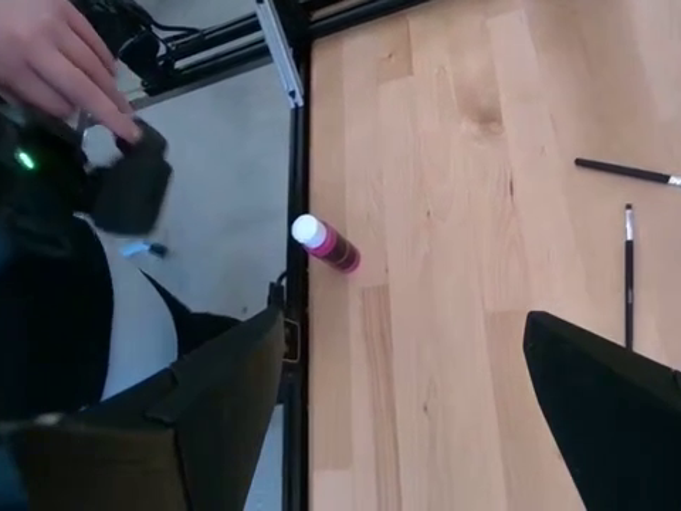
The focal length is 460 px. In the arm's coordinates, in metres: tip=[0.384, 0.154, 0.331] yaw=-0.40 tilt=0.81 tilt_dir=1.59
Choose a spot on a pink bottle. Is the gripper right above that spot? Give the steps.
Pink bottle: pixel (321, 240)
Where the gripper would land: (529, 400)
Gap right in the image ≈ -0.164 m
Gap up in the image ≈ 0.144 m
Image right, in the arm's axes = (cos(yaw), sin(yaw)) = (cos(-0.40), sin(-0.40)) = (0.921, -0.389)
Image up, in the arm's axes = (-sin(yaw), cos(yaw)) = (0.389, 0.921)
Move = gap right * image right + gap up * image up = -0.164 * (0.921, -0.389) + 0.144 * (0.389, 0.921) = (-0.095, 0.196) m
New position = tip + move = (0.384, 0.154) + (-0.095, 0.196) = (0.289, 0.350) m
Distance to move = sqrt((-0.095)^2 + 0.196^2) = 0.218 m
Lined up (within 0.02 m)? 0.218 >= 0.02, so no
